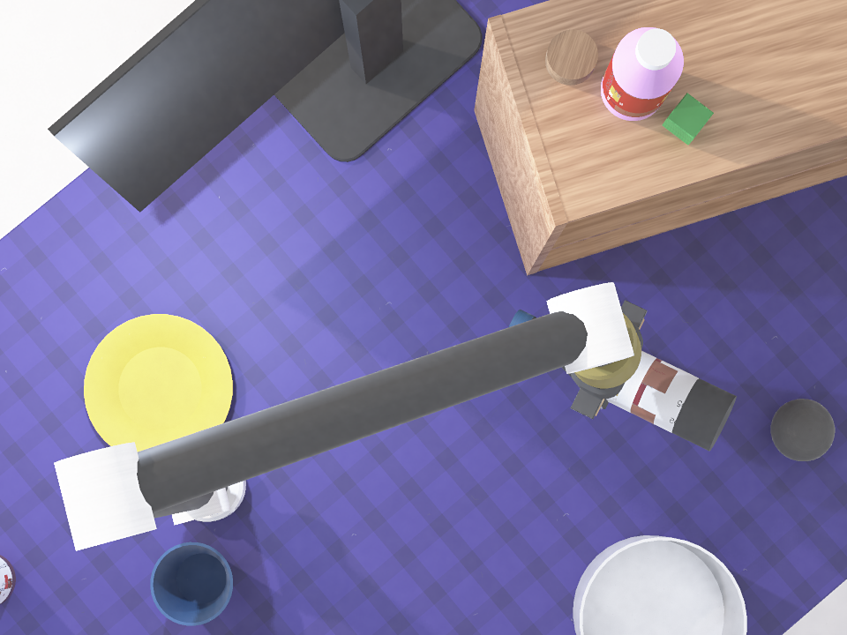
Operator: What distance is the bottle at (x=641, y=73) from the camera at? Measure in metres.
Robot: 1.25 meters
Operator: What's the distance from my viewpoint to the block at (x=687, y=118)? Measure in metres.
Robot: 1.34 meters
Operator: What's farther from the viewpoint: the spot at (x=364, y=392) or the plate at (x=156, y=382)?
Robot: The plate at (x=156, y=382)
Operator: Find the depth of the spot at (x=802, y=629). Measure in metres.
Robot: 2.40 meters
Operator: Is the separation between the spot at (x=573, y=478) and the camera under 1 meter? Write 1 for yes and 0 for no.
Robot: 0
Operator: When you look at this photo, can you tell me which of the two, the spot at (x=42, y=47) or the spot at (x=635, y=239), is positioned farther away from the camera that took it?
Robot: The spot at (x=42, y=47)
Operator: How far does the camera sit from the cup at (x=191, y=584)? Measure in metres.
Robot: 1.69 meters
